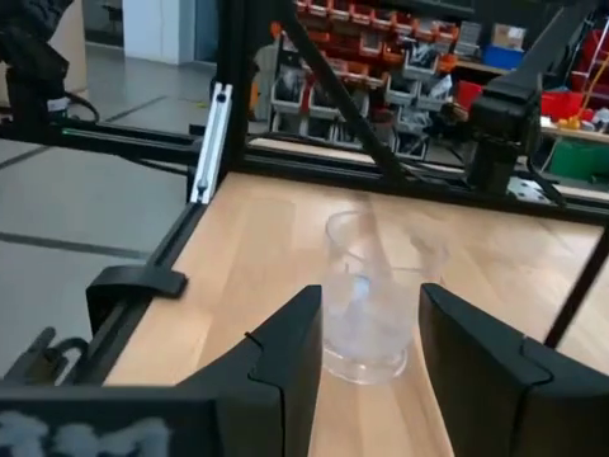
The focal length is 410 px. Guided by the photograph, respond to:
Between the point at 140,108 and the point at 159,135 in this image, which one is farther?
the point at 140,108

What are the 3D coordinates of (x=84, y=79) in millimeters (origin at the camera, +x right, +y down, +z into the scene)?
(-1950, -1325, 3755)

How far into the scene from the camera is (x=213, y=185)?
459 mm

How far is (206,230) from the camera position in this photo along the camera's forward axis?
0.388 m

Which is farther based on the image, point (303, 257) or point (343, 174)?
point (343, 174)

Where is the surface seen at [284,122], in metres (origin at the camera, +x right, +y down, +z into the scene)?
(-0.098, -0.545, 2.124)

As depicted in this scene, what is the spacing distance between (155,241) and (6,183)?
1014mm

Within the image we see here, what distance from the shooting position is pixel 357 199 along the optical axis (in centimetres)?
51.1

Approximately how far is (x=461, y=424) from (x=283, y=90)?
2128mm

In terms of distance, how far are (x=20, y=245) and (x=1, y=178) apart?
0.801 metres

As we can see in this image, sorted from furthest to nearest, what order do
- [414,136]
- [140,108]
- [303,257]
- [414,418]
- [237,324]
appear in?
1. [140,108]
2. [414,136]
3. [303,257]
4. [237,324]
5. [414,418]

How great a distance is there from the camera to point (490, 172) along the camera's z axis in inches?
21.31

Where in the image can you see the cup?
(368, 296)

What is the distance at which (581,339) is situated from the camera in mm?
311

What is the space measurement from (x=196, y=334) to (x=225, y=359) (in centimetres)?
21.0

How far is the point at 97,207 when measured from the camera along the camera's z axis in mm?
2183

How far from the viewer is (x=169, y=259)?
33.6 cm

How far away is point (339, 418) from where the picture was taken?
21.9cm
